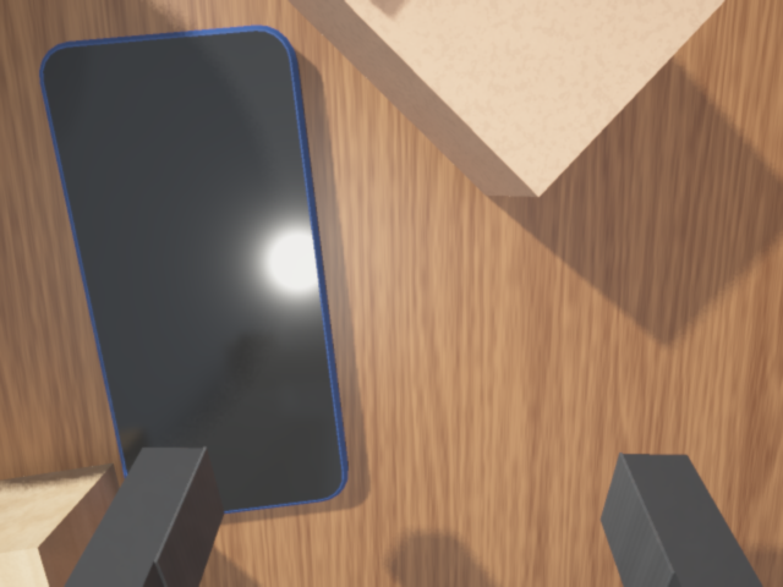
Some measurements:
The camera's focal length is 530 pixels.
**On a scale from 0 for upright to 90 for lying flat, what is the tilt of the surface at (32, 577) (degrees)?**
90

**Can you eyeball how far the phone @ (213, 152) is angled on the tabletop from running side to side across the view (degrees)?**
84

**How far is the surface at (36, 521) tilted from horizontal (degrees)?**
90

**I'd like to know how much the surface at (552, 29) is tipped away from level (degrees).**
0

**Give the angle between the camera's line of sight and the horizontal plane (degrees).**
79

